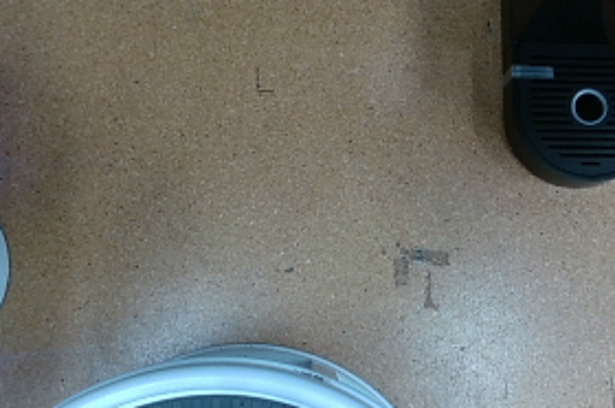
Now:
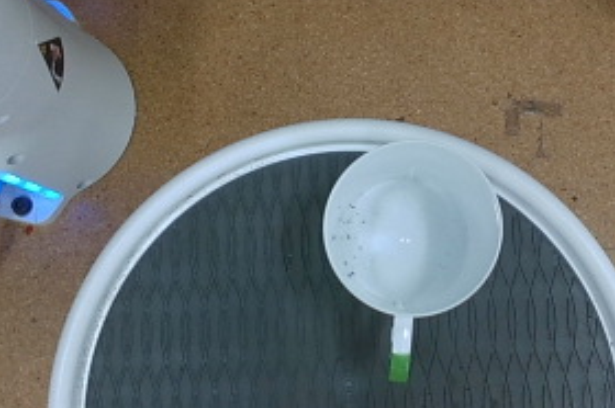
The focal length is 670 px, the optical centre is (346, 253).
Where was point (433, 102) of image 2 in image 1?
[322, 251]
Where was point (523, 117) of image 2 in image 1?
[412, 266]
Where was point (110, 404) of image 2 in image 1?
out of view
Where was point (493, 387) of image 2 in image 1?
out of view
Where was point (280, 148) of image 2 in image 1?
[130, 398]
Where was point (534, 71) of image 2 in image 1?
[422, 219]
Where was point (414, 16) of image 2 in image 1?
[301, 163]
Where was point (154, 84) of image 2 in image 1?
[29, 237]
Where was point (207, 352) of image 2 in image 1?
out of view
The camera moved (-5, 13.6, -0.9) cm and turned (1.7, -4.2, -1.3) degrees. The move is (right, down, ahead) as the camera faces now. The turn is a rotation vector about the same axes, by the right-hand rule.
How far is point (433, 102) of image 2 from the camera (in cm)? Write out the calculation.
In image 1: (322, 251)
Lens distortion: small
With the camera's turn undone = (322, 251) rotated by (-1.7, 4.2, 1.3) degrees = (371, 271)
Parallax in y = 271 - 102 = 169 px
Pixels from centre = 271 - 253 = 18 px
Depth = (focal length × move down - pixels from centre × move ahead) / parallax = (670 × 13.6 - 18 × (-0.9)) / 169 = (9112 - (-16.2)) / 169 = 9128.2 / 169 = 54.0 cm
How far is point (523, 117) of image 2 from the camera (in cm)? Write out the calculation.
In image 1: (412, 266)
Lens distortion: small
With the camera's turn undone = (412, 266) rotated by (-1.7, 4.2, 1.3) degrees = (462, 288)
Parallax in y = 288 - 117 = 171 px
Pixels from centre = 288 - 253 = 35 px
Depth = (focal length × move down - pixels from centre × move ahead) / parallax = (670 × 13.6 - 35 × (-0.9)) / 171 = (9112 - (-31.5)) / 171 = 9143.5 / 171 = 53.5 cm
